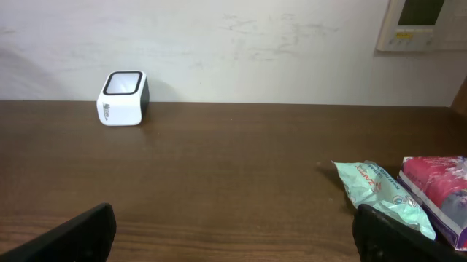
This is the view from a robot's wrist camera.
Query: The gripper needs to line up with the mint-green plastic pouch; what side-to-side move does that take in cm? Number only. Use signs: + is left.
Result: -17.9
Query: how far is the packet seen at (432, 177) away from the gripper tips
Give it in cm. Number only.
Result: 32.4
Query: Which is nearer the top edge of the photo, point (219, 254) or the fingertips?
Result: the fingertips
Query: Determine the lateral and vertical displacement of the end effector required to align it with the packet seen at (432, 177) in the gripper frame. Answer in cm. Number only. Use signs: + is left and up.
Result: [-25.2, -10.6]
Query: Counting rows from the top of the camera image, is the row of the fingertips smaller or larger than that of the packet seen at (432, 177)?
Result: larger
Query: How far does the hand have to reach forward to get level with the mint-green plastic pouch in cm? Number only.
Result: 16.9
